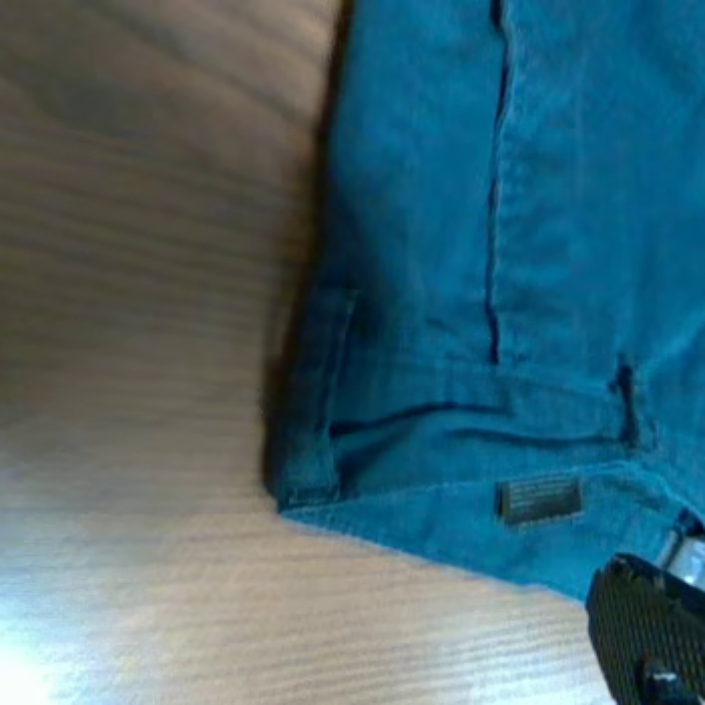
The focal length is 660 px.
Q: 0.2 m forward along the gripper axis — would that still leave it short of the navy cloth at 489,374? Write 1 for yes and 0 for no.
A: 0
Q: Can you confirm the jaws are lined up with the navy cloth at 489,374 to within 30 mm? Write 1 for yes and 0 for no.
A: 0
